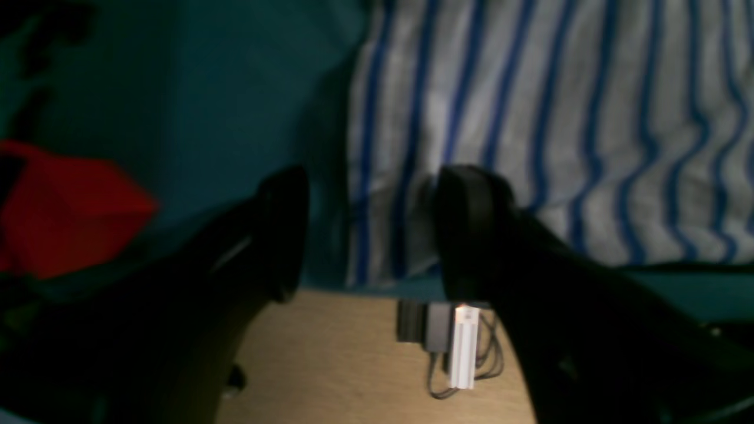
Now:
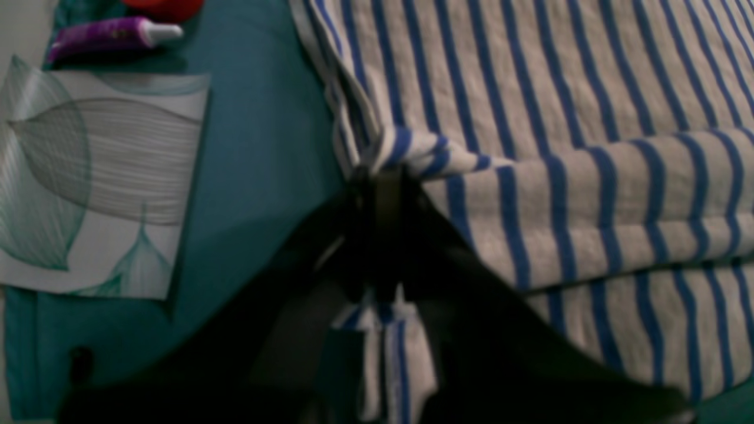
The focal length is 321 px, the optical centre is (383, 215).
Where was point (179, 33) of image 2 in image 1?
out of view
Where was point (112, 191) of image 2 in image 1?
out of view
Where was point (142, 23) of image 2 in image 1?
out of view
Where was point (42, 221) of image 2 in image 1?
out of view
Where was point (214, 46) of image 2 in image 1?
out of view
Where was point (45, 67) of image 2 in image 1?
out of view
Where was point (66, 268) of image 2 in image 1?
out of view
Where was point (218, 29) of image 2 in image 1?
out of view
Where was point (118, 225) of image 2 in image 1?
out of view
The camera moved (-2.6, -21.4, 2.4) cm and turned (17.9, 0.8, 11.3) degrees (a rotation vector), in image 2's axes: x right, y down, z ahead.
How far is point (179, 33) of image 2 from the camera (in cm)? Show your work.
In image 1: out of view, so can't triangulate
Estimated depth ≈ 17.3 cm
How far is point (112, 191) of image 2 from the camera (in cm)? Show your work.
In image 1: out of view, so can't triangulate
Estimated depth ≈ 16.6 cm
